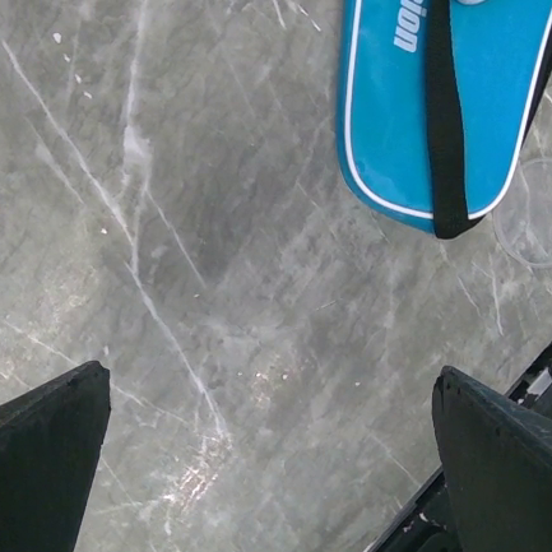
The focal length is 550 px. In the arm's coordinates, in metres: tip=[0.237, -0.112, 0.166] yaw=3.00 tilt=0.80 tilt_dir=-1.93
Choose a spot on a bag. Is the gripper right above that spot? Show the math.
Bag: pixel (390, 121)
Going straight down, the gripper lands at: (222, 309)
Offset right in the image ~ 0.087 m
Offset up in the image ~ 0.100 m
Image right, in the arm's axes = (cos(yaw), sin(yaw)) = (cos(3.00), sin(3.00)) = (-0.990, 0.141)
Image up, in the arm's axes = (-sin(yaw), cos(yaw)) = (-0.141, -0.990)
Move = offset right * image right + offset up * image up = 0.087 * (-0.990, 0.141) + 0.100 * (-0.141, -0.990) = (-0.100, -0.087) m
New position = tip + move = (0.237, -0.112) + (-0.100, -0.087) = (0.137, -0.199) m
Distance to move = sqrt((-0.100)**2 + (-0.087)**2) = 0.133 m
Lined up (within 0.02 m)? 0.133 >= 0.02, so no
